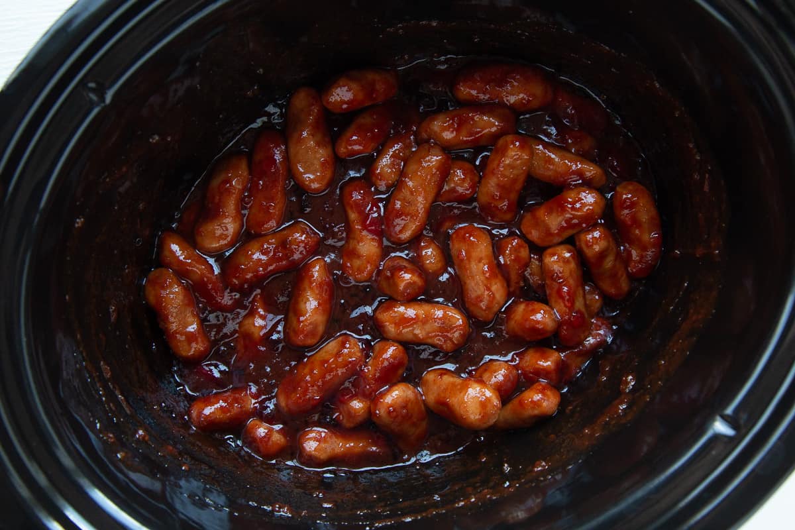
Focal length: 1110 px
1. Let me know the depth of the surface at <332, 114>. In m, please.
Around 0.533 m.
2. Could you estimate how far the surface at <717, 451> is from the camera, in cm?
Around 45.7 cm.
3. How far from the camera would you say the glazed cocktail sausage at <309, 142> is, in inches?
Around 20.3 in.
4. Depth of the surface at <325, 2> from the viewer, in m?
Around 0.486 m.
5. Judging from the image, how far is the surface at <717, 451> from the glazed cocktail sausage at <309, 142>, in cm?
Around 22.6 cm.
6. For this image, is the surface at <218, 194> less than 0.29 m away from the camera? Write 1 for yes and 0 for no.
0
